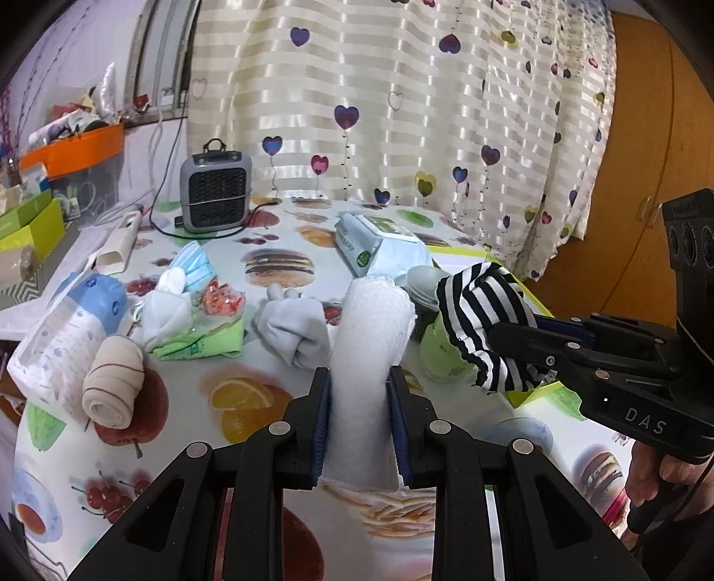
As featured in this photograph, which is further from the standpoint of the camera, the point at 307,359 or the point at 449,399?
the point at 449,399

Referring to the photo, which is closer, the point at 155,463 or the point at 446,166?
the point at 155,463

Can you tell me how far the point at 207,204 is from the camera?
0.364 meters

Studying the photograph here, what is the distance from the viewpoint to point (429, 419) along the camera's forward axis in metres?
0.083

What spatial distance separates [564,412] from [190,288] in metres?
0.455

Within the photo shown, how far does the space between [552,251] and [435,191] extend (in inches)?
21.92

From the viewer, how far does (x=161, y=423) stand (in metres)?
0.161

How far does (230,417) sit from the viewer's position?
0.609 ft

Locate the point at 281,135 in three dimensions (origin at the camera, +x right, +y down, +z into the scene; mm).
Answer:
(-166, -373, 511)

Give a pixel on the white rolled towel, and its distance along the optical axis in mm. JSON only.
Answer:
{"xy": [371, 331], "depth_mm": 119}

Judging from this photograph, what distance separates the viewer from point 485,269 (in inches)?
5.43

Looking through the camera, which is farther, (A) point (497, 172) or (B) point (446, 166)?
(A) point (497, 172)

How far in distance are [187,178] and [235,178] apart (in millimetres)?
77

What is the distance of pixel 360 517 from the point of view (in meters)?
0.145

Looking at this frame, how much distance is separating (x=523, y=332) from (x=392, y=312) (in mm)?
69

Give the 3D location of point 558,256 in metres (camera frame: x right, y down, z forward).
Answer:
(0.826, -0.192, 0.892)

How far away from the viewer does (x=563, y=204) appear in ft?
2.433

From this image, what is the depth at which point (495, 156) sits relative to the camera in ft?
2.244
